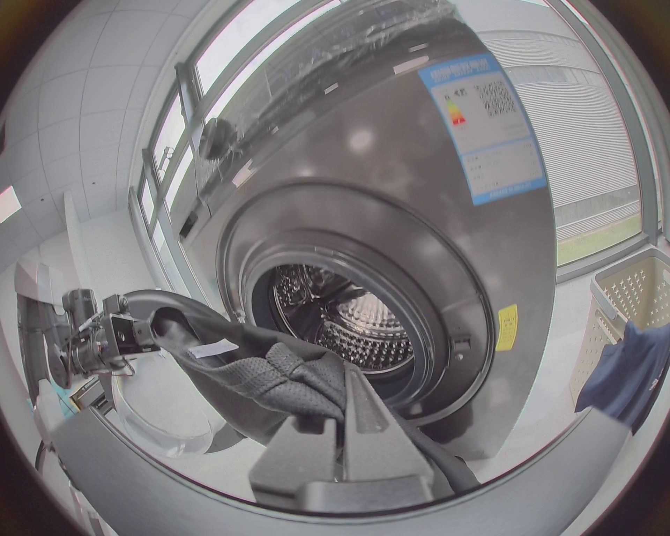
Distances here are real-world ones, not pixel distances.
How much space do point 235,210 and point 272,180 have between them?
0.085 meters

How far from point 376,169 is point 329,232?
0.264 feet

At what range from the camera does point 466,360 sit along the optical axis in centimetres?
16.8

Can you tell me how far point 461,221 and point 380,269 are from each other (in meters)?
0.087

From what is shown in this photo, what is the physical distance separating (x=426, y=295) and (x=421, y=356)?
8.4 cm

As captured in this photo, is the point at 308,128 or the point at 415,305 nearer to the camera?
the point at 308,128

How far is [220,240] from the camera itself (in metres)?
0.271

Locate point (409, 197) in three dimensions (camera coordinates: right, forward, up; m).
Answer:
(0.059, 0.134, 0.056)

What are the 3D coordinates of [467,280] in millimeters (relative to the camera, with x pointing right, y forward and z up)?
(117, 140, -11)

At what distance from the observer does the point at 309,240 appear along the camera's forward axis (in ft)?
0.661

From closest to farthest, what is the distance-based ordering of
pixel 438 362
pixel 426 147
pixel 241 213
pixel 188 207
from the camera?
pixel 426 147, pixel 438 362, pixel 241 213, pixel 188 207

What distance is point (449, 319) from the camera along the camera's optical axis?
16.5 centimetres

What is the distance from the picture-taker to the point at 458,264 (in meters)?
0.138

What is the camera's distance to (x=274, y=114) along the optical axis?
0.459 ft

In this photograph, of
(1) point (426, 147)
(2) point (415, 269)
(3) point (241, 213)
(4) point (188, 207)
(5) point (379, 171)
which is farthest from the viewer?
(4) point (188, 207)

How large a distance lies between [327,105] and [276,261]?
0.183 meters

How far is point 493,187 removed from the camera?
0.332 feet

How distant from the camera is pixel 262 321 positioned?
35.0cm

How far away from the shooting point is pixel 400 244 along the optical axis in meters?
0.159

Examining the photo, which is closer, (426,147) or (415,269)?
(426,147)

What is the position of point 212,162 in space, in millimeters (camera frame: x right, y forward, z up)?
(-173, 201, 147)

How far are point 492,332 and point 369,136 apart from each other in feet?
0.701

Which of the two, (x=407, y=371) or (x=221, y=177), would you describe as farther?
(x=407, y=371)
